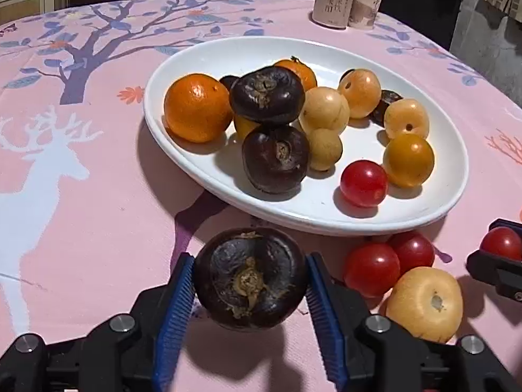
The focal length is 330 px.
**Should the red tomato seen at (364,180) go left or right if it is to be horizontally centred in this photo? Return JSON.**
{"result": "left"}

**to bring the white plate seen at (214,58) to the red tomato seen at (364,180), closer to camera or farther from camera? Return JSON.**
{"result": "closer"}

**The red tomato seen at (364,180) is the target. Which way does the dark round fruit seen at (249,273) have to move in the image to reach it, right or left? Return JSON.**
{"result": "right"}

**To reach the white plate seen at (214,58), which vertical direction in the picture must the red tomato seen at (364,180) travel? Return JSON.**
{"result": "up"}

**Is a finger opening of 3 inches wide enough for the dark round fruit seen at (249,273)? Return JSON.**
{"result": true}

